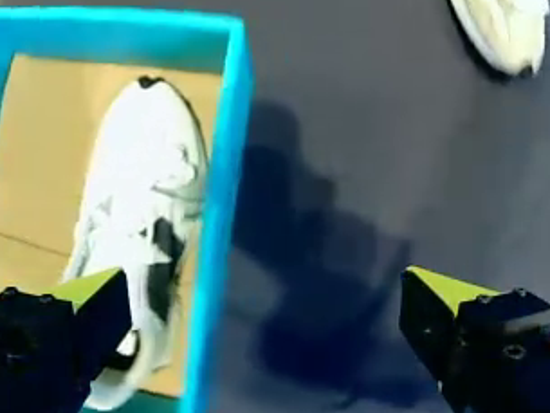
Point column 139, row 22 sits 0.219m from the camera.
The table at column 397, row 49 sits 0.360m from the camera.
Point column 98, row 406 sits 0.271m from the camera.
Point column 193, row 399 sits 0.253m from the camera.
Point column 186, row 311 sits 0.379m from the camera.
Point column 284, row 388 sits 0.396m from the camera.
